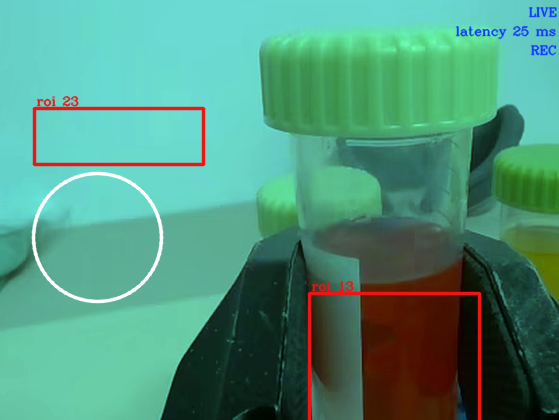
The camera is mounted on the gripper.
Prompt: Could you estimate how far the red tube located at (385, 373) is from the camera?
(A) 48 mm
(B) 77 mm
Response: B

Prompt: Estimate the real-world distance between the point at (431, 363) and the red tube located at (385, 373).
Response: 7 mm

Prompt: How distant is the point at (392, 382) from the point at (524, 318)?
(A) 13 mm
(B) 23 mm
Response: B

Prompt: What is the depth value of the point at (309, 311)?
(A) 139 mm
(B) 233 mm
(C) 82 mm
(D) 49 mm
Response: C

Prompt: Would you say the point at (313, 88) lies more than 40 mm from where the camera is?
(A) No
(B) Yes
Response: B

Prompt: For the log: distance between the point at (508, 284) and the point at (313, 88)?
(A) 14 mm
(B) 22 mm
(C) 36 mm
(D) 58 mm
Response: C

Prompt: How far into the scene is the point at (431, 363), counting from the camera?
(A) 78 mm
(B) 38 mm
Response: A

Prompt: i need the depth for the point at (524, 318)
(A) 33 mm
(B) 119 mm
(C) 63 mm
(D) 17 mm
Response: C

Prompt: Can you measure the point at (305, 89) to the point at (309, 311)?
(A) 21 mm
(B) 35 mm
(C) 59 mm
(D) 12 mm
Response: B

